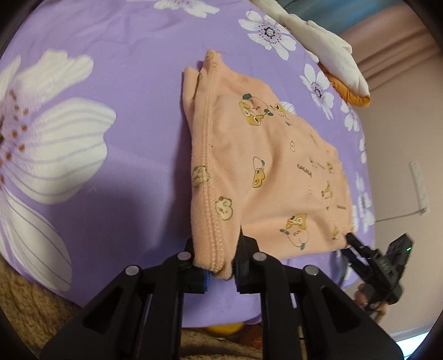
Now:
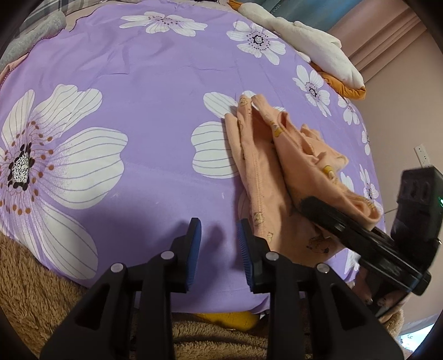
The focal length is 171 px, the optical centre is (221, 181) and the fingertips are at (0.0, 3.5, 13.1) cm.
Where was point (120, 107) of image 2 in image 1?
[112, 79]
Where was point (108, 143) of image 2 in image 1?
[91, 120]
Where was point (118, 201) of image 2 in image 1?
[95, 197]
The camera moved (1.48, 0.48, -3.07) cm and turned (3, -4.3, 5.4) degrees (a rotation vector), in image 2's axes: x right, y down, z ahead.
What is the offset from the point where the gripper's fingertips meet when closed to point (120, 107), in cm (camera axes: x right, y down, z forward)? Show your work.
Same point in image 1: (112, 79)
Lens distortion: too large to triangulate
Depth by eye ≈ 15.1 cm
Right of the camera ≈ -11.2 cm
Down from the camera ≈ -8.1 cm
Offset = (right, down, depth) - fingertips = (-11.2, -8.1, 15.1) - (0.0, 3.5, 13.1) = (-11.2, -11.6, 2.0) cm
Would closing now pinch that exact spot? no
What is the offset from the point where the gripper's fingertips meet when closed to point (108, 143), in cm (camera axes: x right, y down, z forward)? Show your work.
Same point in image 1: (91, 120)
Lens distortion: too large to triangulate
Depth by eye ≈ 13.1 cm
Right of the camera ≈ -10.6 cm
Down from the camera ≈ -3.5 cm
Offset = (right, down, depth) - fingertips = (-10.6, -3.5, 13.1) - (0.0, 3.5, 13.1) = (-10.6, -7.0, 0.0) cm
Would closing now pinch that exact spot? no
